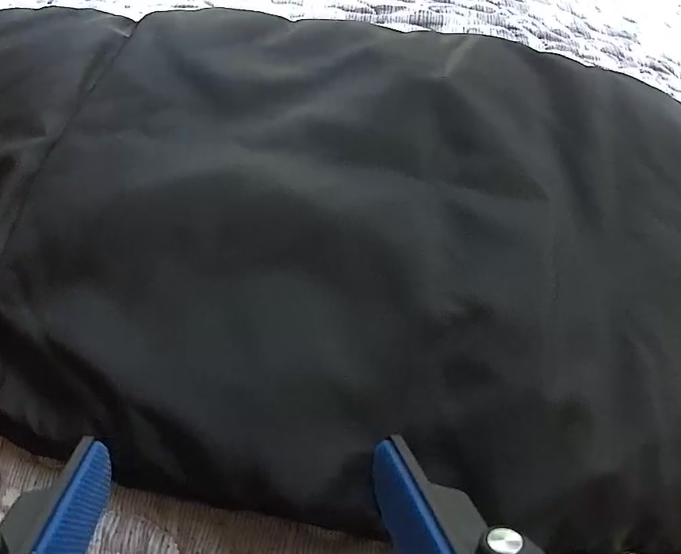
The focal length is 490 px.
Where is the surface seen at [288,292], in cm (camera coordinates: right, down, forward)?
(-1.4, 0.4, 13.2)

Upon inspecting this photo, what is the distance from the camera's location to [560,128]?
16.9cm

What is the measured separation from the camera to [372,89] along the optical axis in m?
0.171

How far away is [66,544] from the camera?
0.232 feet

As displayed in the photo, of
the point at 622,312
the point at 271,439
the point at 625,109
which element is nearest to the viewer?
the point at 271,439

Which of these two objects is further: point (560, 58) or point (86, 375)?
point (560, 58)

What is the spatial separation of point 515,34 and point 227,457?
0.275 m

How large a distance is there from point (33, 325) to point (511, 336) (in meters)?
0.141

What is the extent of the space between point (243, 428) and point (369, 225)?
0.067 m

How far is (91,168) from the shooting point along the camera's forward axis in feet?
0.483

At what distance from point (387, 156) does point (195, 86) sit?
0.252 ft

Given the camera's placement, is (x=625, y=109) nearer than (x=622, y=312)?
No

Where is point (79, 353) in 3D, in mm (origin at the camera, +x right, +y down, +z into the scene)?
(-73, 21, 122)

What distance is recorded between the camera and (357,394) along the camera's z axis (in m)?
0.123

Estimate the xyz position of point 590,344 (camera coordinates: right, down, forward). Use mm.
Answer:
(76, 18, 132)

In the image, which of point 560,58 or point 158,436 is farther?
point 560,58

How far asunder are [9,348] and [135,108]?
9.7 centimetres

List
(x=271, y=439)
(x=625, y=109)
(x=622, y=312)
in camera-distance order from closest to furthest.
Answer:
(x=271, y=439)
(x=622, y=312)
(x=625, y=109)

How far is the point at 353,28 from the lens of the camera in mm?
193

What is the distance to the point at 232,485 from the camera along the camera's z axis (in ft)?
0.384

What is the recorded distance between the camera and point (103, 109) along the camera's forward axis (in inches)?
6.36

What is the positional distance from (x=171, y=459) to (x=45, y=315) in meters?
0.059

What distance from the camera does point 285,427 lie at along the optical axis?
0.118 meters
